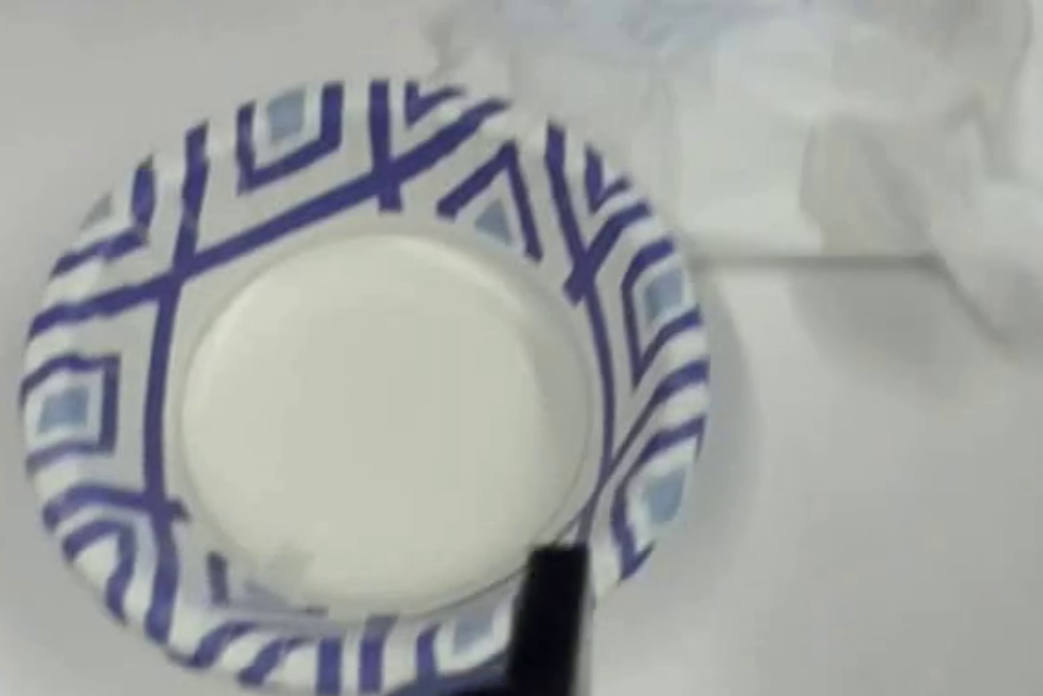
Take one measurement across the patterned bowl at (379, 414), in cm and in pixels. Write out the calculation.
Real span: about 14.9 cm
Edges: (66, 556), (650, 208)
Span in pixels = sqrt((650 - 66)^2 + (556 - 208)^2) = 680 px
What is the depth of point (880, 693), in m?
0.321
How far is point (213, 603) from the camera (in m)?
0.284
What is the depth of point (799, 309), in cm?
35.6
